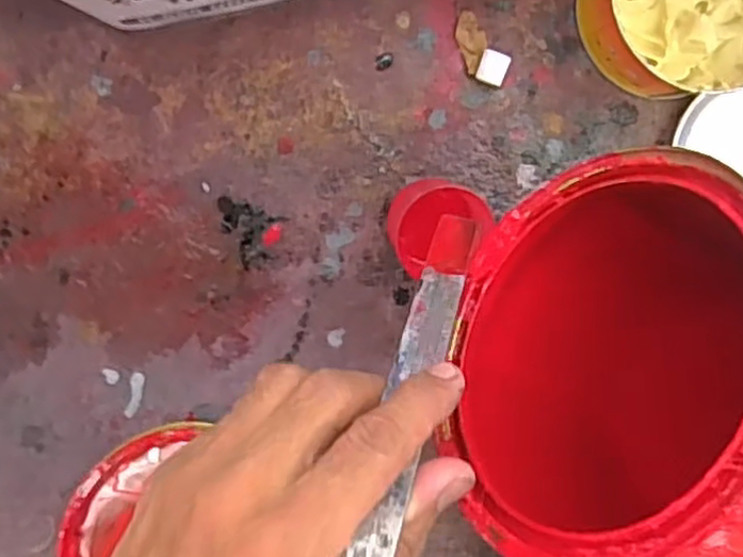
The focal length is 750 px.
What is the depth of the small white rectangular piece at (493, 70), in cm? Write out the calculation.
Opposite edges: (499, 52), (486, 85)
True size: about 2.3 cm
Apparent size = sqrt((499 - 486)^2 + (85 - 52)^2) = 35 px
Depth = focal length * true size / apparent size = 750 * 2.3 / 35 = 49.3 cm
